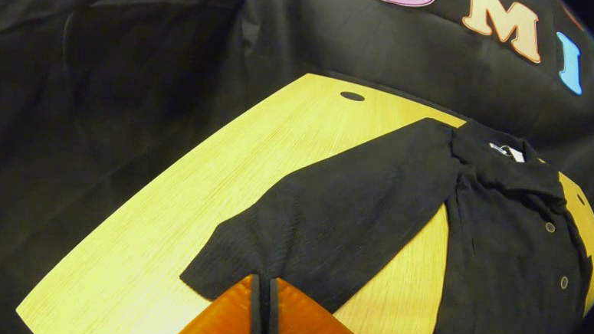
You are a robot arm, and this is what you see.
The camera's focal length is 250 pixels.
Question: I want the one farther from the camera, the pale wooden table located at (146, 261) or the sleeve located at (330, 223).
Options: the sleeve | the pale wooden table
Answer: the sleeve

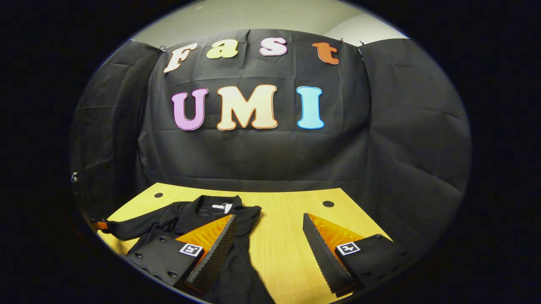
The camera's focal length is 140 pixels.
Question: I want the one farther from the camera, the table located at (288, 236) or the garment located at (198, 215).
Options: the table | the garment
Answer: the garment

